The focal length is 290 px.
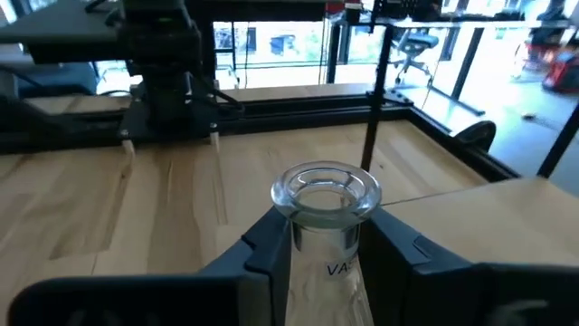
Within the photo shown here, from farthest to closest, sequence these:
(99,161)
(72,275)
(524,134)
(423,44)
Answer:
(423,44), (524,134), (99,161), (72,275)

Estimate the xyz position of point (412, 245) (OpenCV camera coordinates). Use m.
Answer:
(0.028, 0.019, 0.069)

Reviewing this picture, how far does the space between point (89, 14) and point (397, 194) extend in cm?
94.1

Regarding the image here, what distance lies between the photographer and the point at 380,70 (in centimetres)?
17.3

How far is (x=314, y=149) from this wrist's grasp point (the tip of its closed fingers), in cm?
28.9

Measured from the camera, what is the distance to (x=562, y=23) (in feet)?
12.110

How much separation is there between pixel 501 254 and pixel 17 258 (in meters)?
0.368

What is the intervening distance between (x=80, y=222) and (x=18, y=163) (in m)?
0.151

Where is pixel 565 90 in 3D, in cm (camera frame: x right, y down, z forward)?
(299.3, -81.1, 322.4)

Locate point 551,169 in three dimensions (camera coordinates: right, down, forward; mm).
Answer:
(243, 6, 276)

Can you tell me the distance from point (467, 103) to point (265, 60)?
2.172 meters

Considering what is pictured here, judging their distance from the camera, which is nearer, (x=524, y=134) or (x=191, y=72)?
(x=191, y=72)

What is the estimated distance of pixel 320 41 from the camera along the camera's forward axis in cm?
330.6

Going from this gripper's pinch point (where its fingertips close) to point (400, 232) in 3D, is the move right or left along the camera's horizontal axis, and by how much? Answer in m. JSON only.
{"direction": "right", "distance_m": 0.017}

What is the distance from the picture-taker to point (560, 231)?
223 mm

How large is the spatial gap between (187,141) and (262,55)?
10.267 ft

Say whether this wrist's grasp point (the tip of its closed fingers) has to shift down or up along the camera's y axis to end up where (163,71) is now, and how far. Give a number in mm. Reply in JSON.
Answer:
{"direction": "up", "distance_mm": 129}

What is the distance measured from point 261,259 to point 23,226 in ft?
1.018

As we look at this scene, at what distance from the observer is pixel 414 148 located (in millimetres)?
411

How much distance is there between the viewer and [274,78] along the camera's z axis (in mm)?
3197

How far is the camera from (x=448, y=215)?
233 mm

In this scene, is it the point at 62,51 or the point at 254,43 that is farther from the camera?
the point at 254,43

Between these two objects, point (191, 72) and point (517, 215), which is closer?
point (517, 215)

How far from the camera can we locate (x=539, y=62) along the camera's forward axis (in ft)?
11.691

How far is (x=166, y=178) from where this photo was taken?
0.330 m

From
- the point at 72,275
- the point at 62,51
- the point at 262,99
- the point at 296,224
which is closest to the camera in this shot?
the point at 296,224

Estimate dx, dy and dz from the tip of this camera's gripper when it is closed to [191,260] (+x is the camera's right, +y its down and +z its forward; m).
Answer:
(-0.096, 0.061, 0.132)
